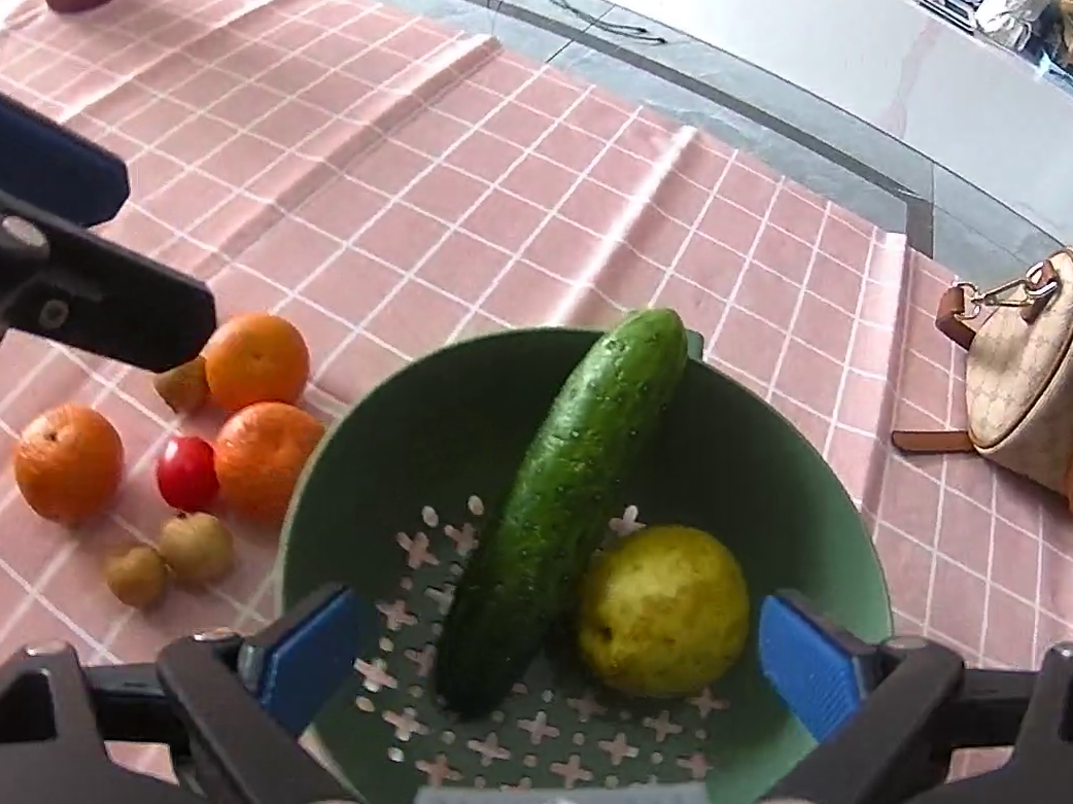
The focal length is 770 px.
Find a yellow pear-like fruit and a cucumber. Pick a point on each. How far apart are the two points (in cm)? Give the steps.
Yellow pear-like fruit: at (662, 606), depth ≈ 24.3 cm
Cucumber: at (574, 484), depth ≈ 24.4 cm
Difference across the image ≈ 4.9 cm
Depth difference = 24.4 - 24.3 = 0.1 cm
Straight-line distance = √(difference across the image² + depth difference²) = √(4.9² + 0.1²) = 4.9 cm
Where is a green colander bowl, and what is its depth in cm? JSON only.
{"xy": [810, 464], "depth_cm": 26.5}
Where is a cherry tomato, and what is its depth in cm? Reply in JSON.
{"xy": [185, 470], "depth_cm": 26.7}
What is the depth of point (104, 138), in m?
0.39
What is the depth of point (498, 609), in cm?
24.1
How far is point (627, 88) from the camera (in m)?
1.32
